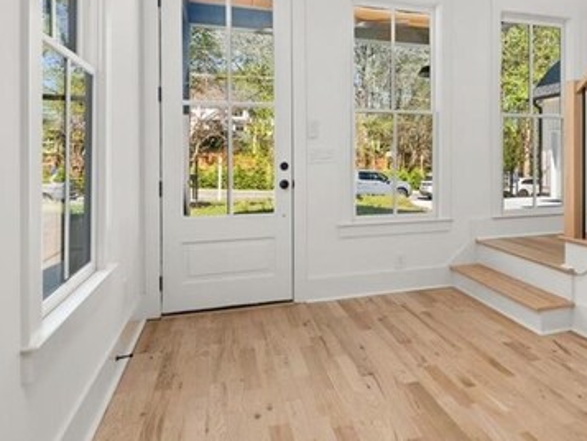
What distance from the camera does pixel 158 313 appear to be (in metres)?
3.50

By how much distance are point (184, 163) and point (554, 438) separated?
2.74 m

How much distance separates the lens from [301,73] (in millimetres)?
3460

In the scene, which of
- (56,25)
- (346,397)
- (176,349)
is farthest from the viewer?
(176,349)

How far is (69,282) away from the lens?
2.03m

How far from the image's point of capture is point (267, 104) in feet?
11.4

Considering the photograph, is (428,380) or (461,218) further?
(461,218)

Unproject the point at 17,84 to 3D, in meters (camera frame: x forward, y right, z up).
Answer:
(1.38, -0.74, 0.38)

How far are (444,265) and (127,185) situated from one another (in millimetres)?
2487

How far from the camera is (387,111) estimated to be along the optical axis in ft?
12.2

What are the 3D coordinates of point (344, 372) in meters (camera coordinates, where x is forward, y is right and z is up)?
(2.48, 0.28, -0.77)

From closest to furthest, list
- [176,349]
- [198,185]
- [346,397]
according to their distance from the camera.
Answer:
[346,397]
[176,349]
[198,185]

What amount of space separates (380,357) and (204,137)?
76.6 inches

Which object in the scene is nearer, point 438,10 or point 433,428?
point 433,428

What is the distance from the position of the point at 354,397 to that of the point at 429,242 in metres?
1.91

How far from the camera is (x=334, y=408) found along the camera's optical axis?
2.14m

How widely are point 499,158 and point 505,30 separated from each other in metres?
1.20

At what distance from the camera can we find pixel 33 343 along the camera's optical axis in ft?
4.87

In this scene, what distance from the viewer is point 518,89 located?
3916mm

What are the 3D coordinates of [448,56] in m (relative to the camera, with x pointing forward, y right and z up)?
(3.64, 1.29, 1.36)

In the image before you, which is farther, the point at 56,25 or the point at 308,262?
the point at 308,262

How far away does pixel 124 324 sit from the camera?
2880 millimetres

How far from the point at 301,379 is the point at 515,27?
3.52 meters
